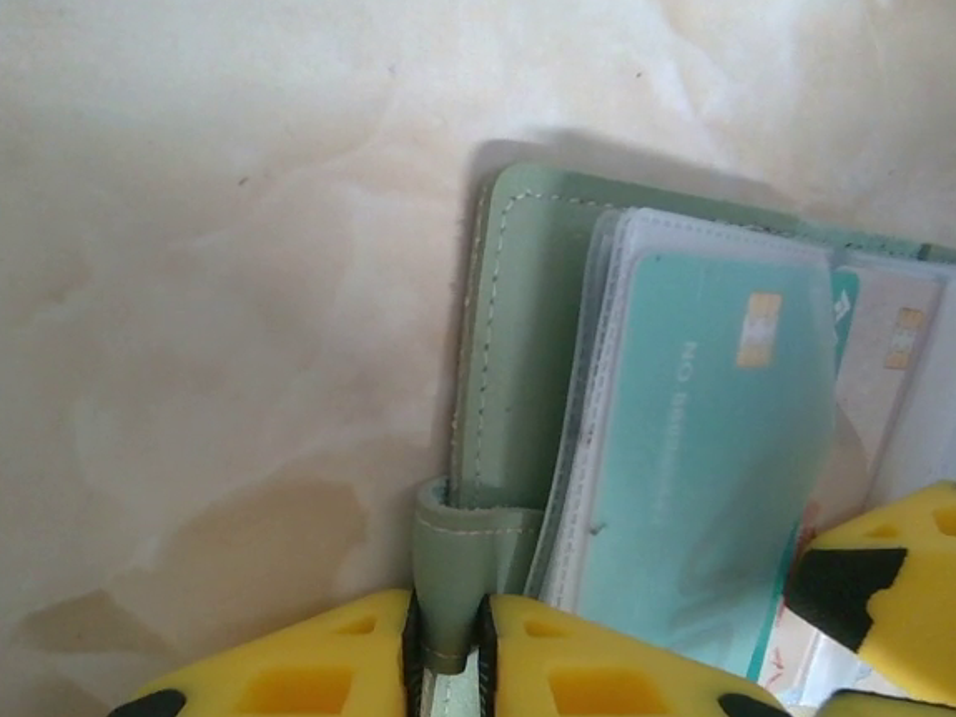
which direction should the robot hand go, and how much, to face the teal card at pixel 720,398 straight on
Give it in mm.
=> Right: 39 millimetres; up: 29 millimetres
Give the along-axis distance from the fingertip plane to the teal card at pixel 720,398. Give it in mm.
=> 16 millimetres
